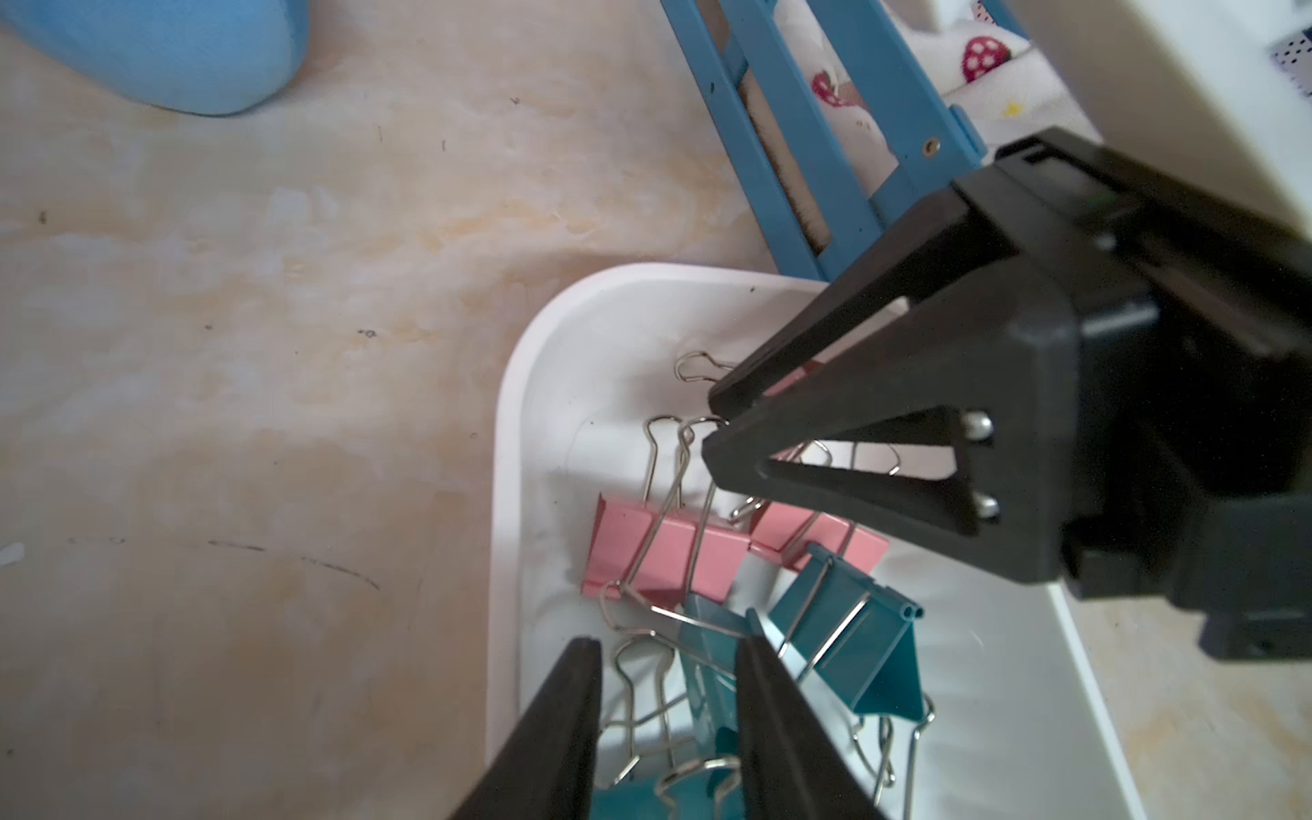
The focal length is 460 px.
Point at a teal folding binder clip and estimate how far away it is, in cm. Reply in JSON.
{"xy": [844, 619], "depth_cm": 14.2}
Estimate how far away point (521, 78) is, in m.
0.24
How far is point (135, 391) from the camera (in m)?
0.14
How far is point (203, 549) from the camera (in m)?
0.13
